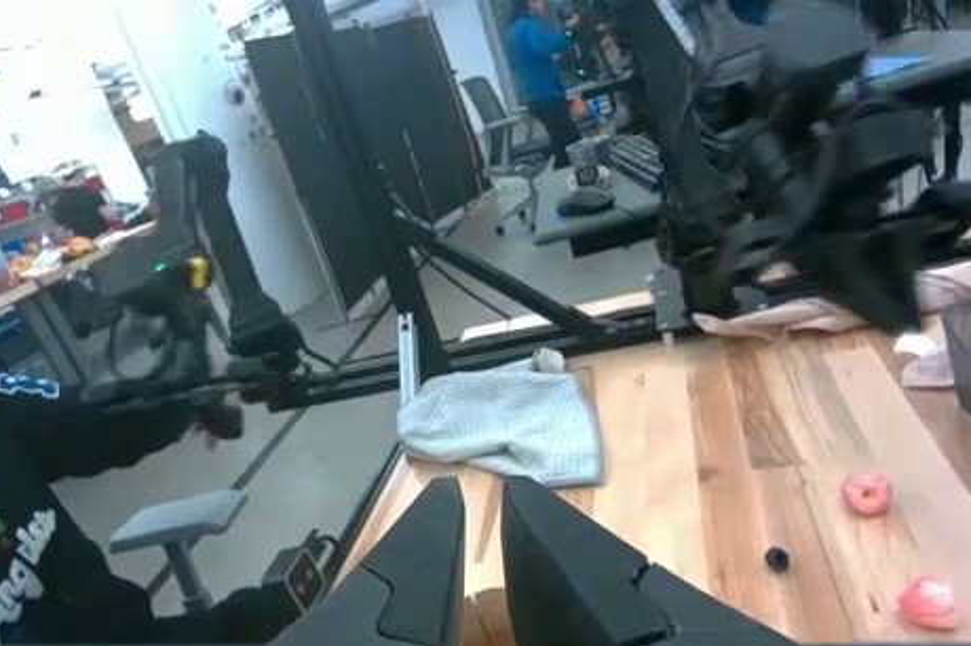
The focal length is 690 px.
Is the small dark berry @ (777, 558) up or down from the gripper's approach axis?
down

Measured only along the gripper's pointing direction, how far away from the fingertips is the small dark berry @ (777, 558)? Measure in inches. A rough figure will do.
12

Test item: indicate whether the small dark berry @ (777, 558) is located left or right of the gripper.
right

